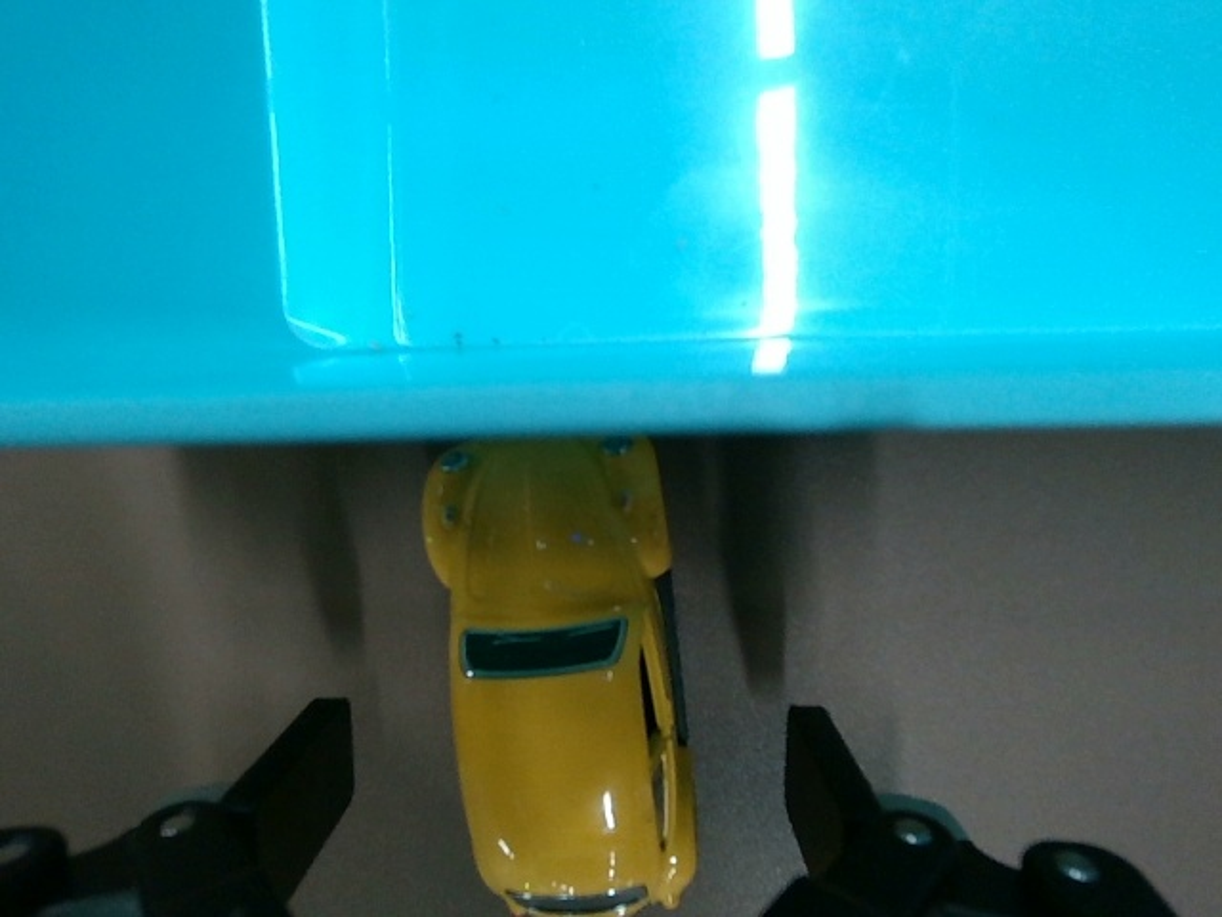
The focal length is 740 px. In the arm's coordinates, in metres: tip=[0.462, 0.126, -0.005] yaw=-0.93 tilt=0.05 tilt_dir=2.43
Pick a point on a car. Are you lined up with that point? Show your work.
Car: at (566, 705)
Going straight down, the gripper lands at: (570, 746)
Error right in the picture ~ 0.004 m
Error up in the picture ~ 0.023 m
Picture right, in the arm's axes = (cos(yaw), sin(yaw)) = (cos(-0.93), sin(-0.93)) = (0.598, -0.802)
Picture up, in the arm's axes = (-sin(yaw), cos(yaw)) = (0.802, 0.598)
Move = error right * picture right + error up * picture up = 0.004 * (0.598, -0.802) + 0.023 * (0.802, 0.598) = (0.021, 0.011) m
Goal = tip + move = (0.462, 0.126) + (0.021, 0.011) = (0.483, 0.137) m
Distance to move = sqrt(0.021**2 + 0.011**2) = 0.024 m
Lined up (within 0.02 m)? 0.024 >= 0.02, so no
